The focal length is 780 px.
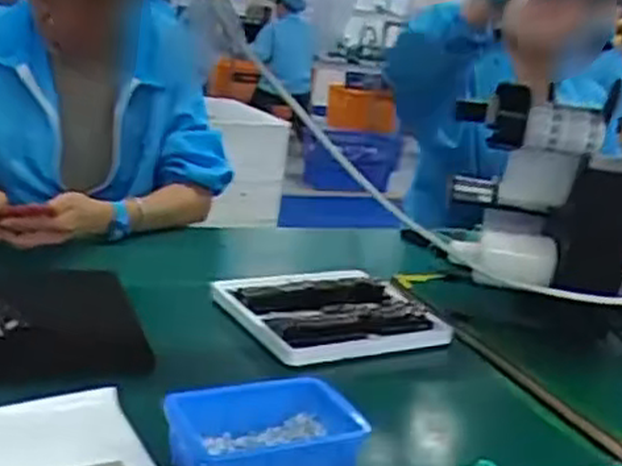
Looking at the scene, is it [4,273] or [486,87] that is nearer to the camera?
[4,273]

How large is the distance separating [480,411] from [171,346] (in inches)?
13.24

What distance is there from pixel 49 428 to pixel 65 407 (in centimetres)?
2.3

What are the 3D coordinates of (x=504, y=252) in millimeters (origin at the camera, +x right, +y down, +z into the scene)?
(249, 25, 1019)

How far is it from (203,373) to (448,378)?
0.893 ft

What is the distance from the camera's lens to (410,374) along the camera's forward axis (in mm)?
864

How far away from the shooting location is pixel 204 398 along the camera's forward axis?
2.084 feet

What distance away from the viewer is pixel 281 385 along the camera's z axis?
2.162 feet

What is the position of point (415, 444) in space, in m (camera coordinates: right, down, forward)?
(0.111, 0.225, 0.836)

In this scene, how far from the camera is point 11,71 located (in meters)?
1.281

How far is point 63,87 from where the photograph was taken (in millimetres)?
1301

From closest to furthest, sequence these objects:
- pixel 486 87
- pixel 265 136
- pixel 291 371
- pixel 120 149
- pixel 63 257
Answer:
pixel 291 371 < pixel 63 257 < pixel 120 149 < pixel 486 87 < pixel 265 136

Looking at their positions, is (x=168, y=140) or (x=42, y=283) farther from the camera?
(x=168, y=140)

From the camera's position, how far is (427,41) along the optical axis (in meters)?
1.372

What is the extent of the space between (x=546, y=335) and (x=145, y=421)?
0.551 m

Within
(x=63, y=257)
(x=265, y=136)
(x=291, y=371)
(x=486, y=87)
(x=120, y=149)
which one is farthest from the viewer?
(x=265, y=136)

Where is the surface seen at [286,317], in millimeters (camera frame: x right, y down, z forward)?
(-28, 96, 885)

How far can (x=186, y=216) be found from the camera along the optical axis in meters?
1.331

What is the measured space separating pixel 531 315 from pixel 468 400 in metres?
0.204

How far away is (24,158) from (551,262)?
2.793 ft

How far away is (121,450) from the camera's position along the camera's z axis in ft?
2.143

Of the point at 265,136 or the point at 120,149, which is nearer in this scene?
the point at 120,149

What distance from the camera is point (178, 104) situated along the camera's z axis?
1.319m
